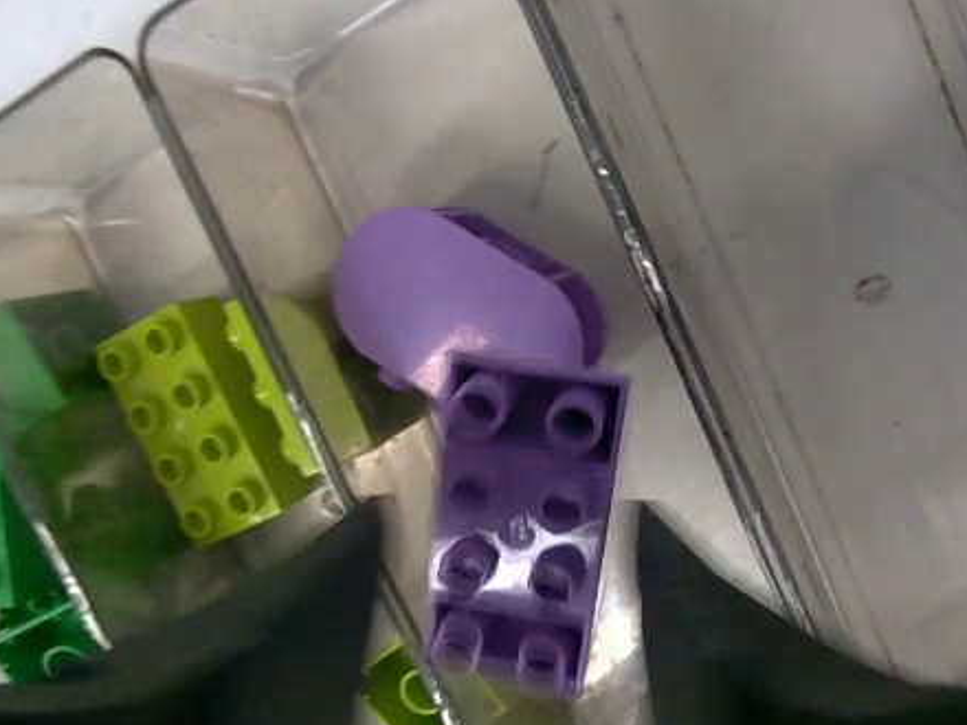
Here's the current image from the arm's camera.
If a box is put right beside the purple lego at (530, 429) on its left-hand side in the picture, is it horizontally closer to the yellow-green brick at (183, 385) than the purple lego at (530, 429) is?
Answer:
Yes
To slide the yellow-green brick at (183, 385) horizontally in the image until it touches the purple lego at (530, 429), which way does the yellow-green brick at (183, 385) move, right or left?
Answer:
Right
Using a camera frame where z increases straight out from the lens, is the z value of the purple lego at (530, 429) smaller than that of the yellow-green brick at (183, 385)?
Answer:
Yes
